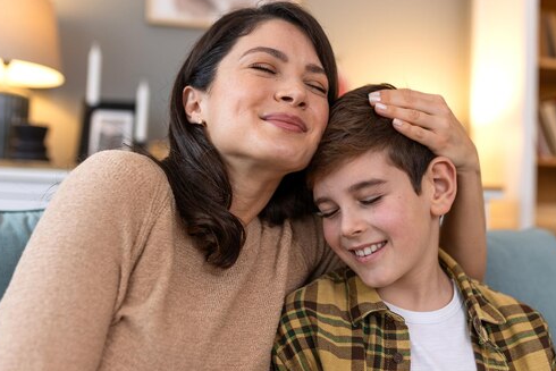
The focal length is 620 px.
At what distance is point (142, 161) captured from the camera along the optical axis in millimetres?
970

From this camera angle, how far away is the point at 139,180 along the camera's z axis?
930mm

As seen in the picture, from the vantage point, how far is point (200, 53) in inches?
45.2

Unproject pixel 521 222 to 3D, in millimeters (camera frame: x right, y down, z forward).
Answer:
(1036, 159, 2578)

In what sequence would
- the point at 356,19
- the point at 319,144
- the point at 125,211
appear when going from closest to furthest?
the point at 125,211, the point at 319,144, the point at 356,19

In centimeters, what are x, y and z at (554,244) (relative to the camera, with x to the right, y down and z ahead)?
(65, 14, 141)

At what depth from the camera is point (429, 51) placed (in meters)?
3.04

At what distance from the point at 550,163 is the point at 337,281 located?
79.9 inches

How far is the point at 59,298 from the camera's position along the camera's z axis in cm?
77

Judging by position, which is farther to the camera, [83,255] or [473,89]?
[473,89]

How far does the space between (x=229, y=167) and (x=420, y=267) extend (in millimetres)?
399

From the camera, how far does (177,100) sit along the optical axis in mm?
1154

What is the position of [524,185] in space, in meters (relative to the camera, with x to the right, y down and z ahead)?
(1.04, 0.00, 2.56)

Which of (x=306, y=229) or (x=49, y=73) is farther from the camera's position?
(x=49, y=73)

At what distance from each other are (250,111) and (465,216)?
496mm

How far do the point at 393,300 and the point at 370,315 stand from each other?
0.09 m

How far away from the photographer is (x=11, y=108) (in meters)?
2.43

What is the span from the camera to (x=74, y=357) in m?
0.77

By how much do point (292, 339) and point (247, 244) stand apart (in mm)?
184

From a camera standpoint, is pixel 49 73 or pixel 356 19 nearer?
pixel 49 73

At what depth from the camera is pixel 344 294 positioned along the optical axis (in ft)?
3.66

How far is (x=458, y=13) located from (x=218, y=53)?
7.46 ft

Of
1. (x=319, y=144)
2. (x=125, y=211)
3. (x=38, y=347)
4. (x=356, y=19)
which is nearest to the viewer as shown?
(x=38, y=347)
